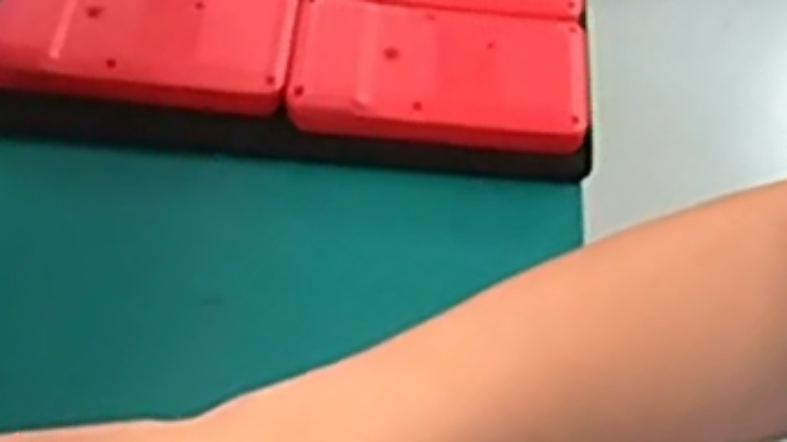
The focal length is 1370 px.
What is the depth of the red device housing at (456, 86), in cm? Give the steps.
Opposite edges: (288, 62), (588, 92)
Actual span: about 12.4 cm
Span in pixels = sqrt((588 - 288)^2 + (92 - 62)^2) = 301 px
Depth = focal length * actual span / span in pixels = 1370 * 12.4 / 301 = 56.4 cm
